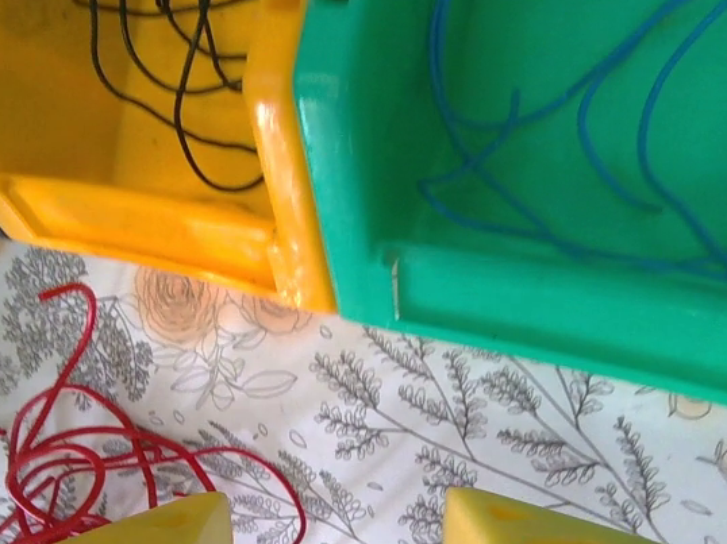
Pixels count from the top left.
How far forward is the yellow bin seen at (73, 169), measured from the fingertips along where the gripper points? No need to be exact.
Still 12 cm.
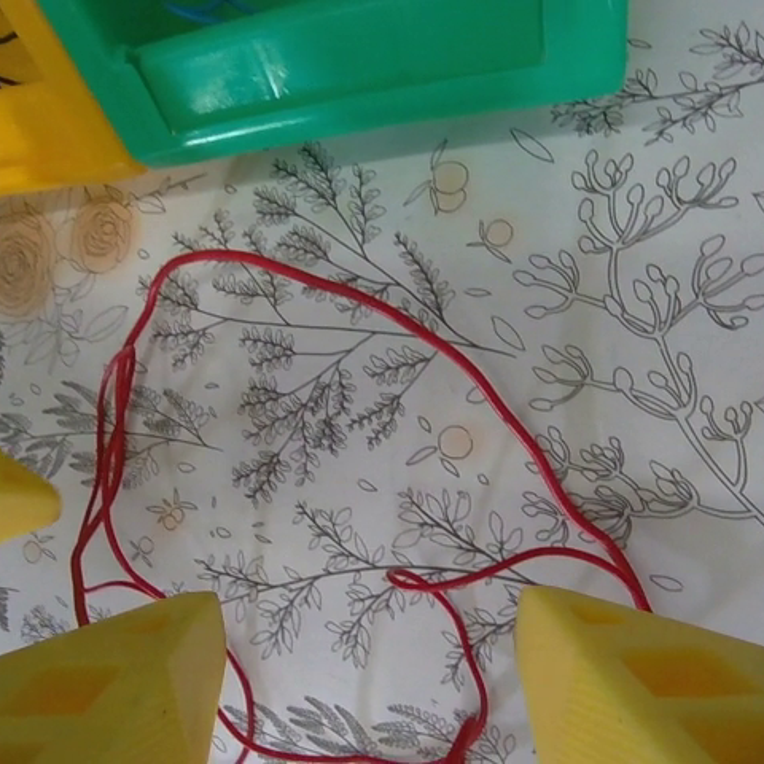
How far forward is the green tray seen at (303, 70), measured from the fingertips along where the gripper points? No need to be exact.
Still 8 cm.
